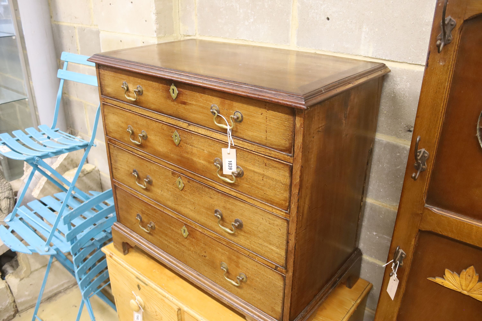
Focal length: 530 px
**How far back from the lens is the wooden chest top? Round it. Don't use digits.**
One hundred fifty-three centimetres

**How long is the wooden chest top, as best you can tell? Round it. Don't use digits.**
Eighty-six centimetres

**How far back from the lens is the top drawer near (200, 104)? Round it. Don't use digits.**
One hundred fifty-one centimetres

